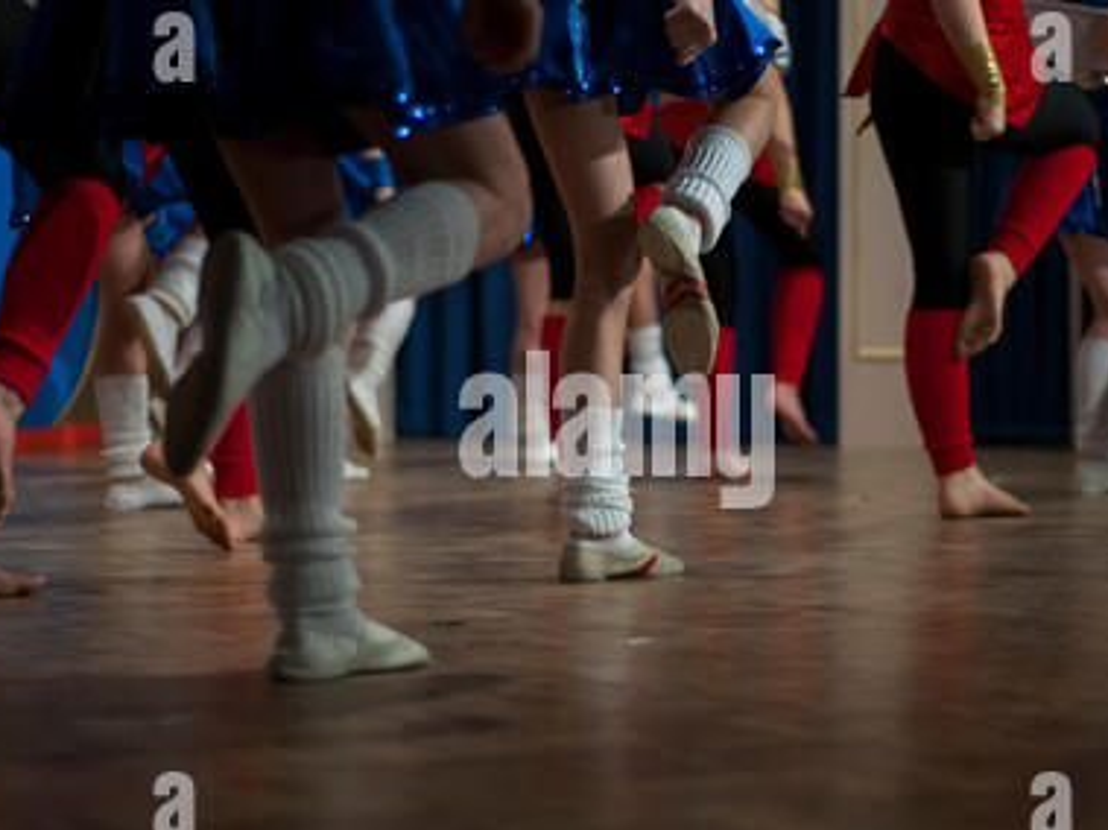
**width of the white sock at (305, 495) in m? Answer in JSON.**
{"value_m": 0.09}

**Checking: how far is the white ballet shoe at (226, 349) from my camera right now in m? Answer in JSON.**
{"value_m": 2.55}

**Ignore everything else; how wide is the white ballet shoe at (226, 349) in m? Answer in JSON.**
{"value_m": 0.07}

**Give an estimate of the overall length of the white ballet shoe at (226, 349). Give it in m. Answer in JSON.**
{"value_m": 0.24}

